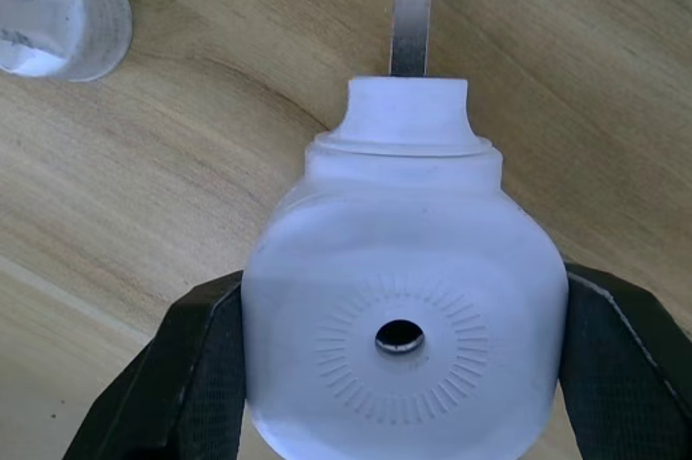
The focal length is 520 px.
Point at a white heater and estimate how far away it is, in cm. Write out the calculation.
Position in the image: (402, 333)
Opposite edges: (265, 232), (543, 232)
Apparent size = 543 - 265 = 278 px
True size ≈ 4.5 cm
Distance from the camera = focal length * true size / apparent size = 520 * 4.5 / 278 = 8.4 cm
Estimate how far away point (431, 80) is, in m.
0.087
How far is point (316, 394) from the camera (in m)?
0.088
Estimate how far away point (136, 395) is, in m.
0.064
